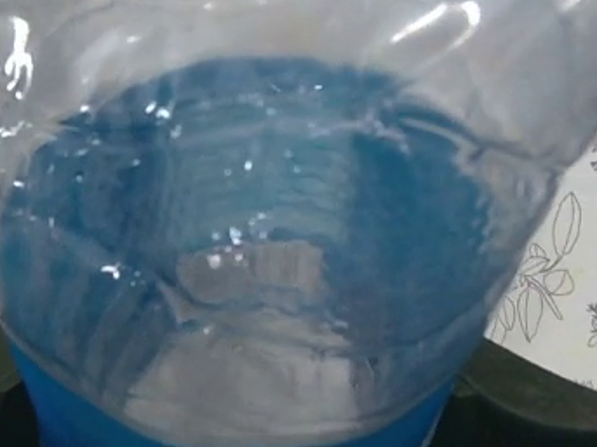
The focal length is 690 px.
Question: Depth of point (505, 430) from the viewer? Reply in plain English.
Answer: Point (505, 430) lies at roughly 6.8 centimeters from the camera.

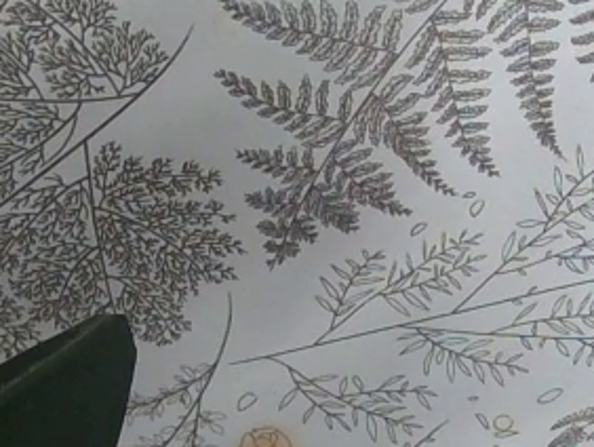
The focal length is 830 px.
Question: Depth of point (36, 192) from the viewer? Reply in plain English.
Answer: Point (36, 192) lies at roughly 21.5 centimeters from the camera.

